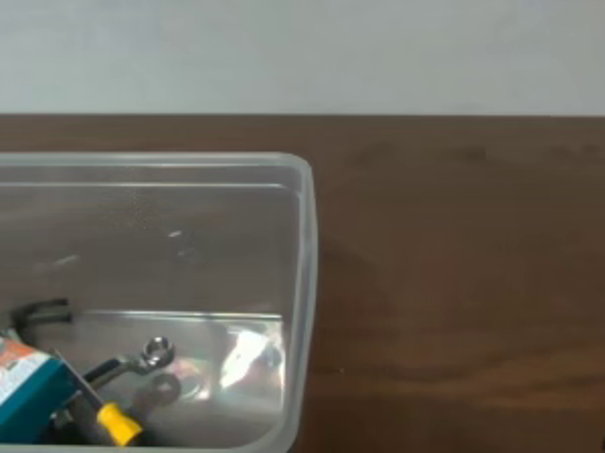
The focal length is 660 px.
> Is it the surface at (514, 292) or the surface at (399, 126) that's closer to the camera? Reply in plain English.
The surface at (514, 292) is nearer.
> What's the camera's distance to the surface at (460, 330)? Answer in cm. Reply in plain English.
Approximately 36.4 centimetres.
> In the actual world, the surface at (399, 126) is how far from the surface at (96, 146)? Answer in cm. Reply in plain English.
Looks like 27.3 centimetres.
> Estimate depth: the surface at (551, 191). Answer in cm. Reply in plain English.
I'd say 49.2 centimetres.
> Work out how far the surface at (581, 126) is from the camera's viewpoint. Answer in cm. Reply in plain English.
Approximately 58.6 centimetres.
> The surface at (96, 146) is how far from the camera? Answer in cm. Reply in plain English.
The depth is 57.8 centimetres.
